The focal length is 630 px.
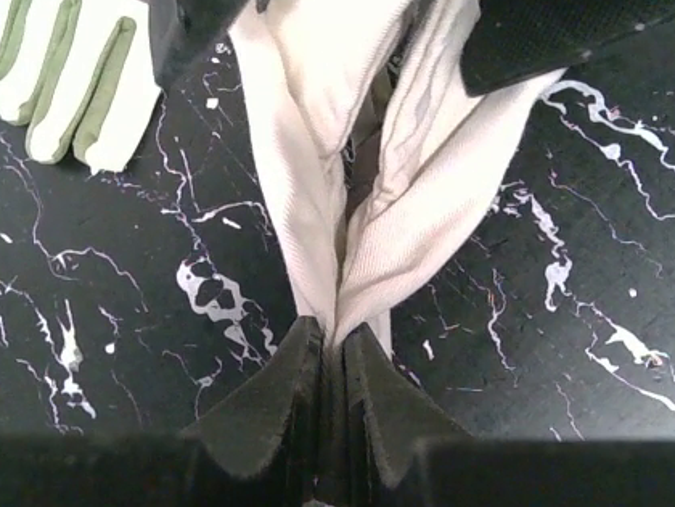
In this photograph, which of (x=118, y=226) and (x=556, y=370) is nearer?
(x=556, y=370)

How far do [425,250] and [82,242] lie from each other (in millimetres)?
245

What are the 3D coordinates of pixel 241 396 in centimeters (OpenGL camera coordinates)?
(-1.5, -2.2, -9.6)

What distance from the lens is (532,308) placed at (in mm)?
266

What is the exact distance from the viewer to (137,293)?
12.72 inches

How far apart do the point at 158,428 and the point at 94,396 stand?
41mm

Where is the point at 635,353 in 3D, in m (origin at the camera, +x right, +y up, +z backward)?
(0.120, -0.040, -0.252)

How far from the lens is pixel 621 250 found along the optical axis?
25.9 centimetres

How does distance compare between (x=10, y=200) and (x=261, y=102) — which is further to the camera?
(x=10, y=200)

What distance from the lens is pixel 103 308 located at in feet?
1.076

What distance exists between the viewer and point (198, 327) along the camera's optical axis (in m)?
0.310

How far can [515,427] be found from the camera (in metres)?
0.261

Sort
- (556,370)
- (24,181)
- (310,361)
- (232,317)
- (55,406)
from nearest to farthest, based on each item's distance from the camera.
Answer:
(310,361), (556,370), (232,317), (55,406), (24,181)

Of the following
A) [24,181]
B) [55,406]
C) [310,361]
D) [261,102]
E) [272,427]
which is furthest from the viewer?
[24,181]

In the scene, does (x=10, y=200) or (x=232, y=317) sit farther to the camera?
(x=10, y=200)

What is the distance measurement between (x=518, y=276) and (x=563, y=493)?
24.6 cm

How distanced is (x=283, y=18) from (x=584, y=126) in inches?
6.45

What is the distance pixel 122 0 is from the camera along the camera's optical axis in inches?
13.13

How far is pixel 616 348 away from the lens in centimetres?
25.4

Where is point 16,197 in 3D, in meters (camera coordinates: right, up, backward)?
(-0.182, 0.032, -0.355)

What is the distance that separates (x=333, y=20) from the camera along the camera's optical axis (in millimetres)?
150

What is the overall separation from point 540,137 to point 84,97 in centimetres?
23.4

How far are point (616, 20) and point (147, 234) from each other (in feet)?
0.829
